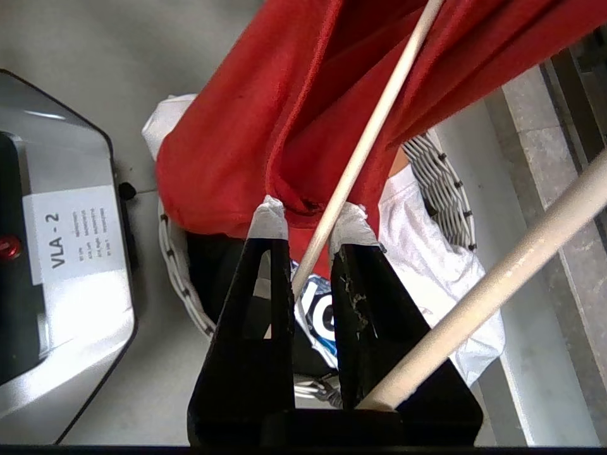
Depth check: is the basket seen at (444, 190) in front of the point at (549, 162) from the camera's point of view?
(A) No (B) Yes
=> B
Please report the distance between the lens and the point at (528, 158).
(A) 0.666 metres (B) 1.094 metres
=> A
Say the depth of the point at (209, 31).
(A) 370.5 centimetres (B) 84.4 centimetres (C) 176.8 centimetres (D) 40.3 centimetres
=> B
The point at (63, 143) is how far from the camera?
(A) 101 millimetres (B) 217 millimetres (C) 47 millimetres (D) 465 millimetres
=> D
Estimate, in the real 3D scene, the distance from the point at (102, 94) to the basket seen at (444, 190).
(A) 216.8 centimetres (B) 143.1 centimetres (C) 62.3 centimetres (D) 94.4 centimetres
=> C
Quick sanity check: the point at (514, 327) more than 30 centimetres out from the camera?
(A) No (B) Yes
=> B
